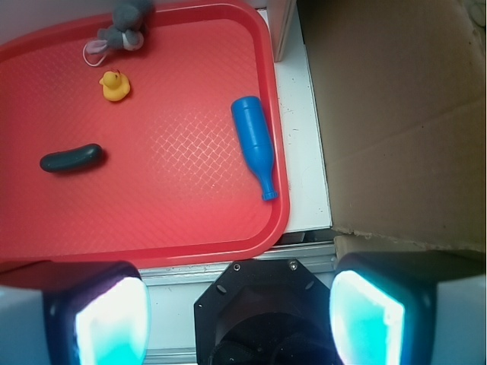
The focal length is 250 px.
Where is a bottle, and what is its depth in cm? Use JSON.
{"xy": [256, 144], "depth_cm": 26.0}
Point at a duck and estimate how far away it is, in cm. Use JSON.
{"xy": [115, 86], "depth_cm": 27.9}
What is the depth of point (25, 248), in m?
0.286
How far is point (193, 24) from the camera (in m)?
0.302
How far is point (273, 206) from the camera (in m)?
0.279
